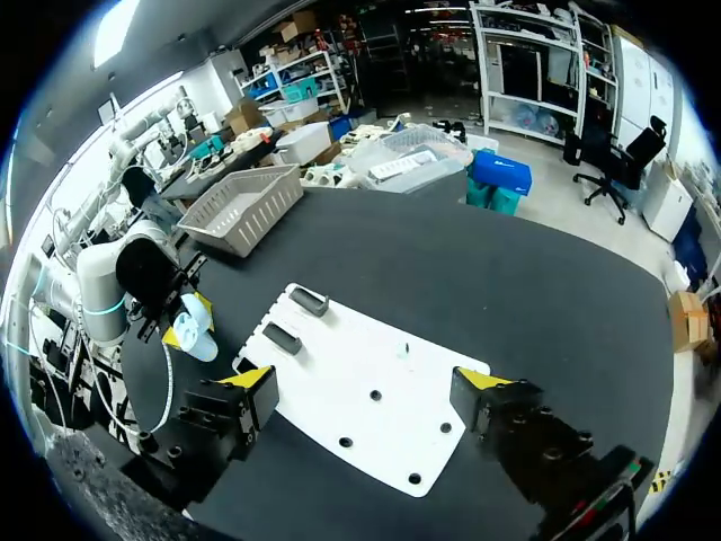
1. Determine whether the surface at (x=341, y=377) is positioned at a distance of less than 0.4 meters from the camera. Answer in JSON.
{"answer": true}
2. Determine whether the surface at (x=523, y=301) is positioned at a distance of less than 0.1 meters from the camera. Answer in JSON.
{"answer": false}
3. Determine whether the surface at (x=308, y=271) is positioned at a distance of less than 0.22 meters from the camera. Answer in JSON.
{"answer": false}
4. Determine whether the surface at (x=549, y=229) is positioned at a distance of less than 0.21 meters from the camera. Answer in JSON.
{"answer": false}
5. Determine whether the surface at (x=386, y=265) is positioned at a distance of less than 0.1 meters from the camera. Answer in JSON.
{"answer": false}
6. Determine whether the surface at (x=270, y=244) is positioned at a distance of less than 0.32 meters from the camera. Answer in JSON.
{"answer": false}
